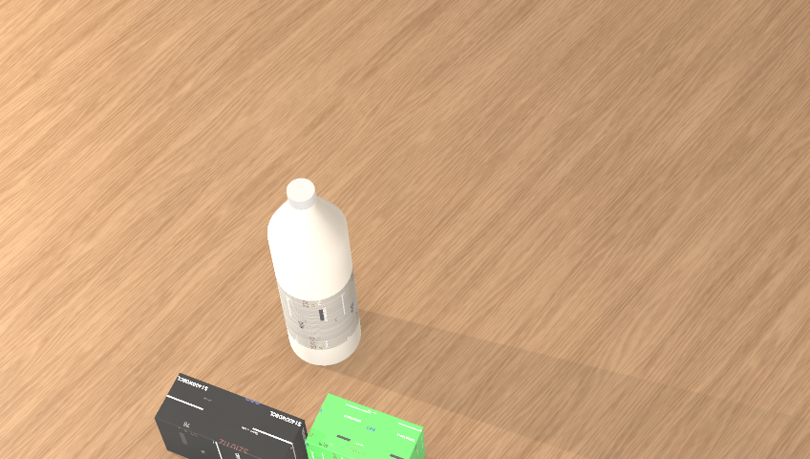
camera proximity the spot at pixel (103, 93) vs the spot at pixel (281, 443) ... the spot at pixel (281, 443)
the bottle at (314, 275) observed depth ... 169 cm
the box at (225, 425) compared to the spot at pixel (95, 68), nearer ... the box at (225, 425)
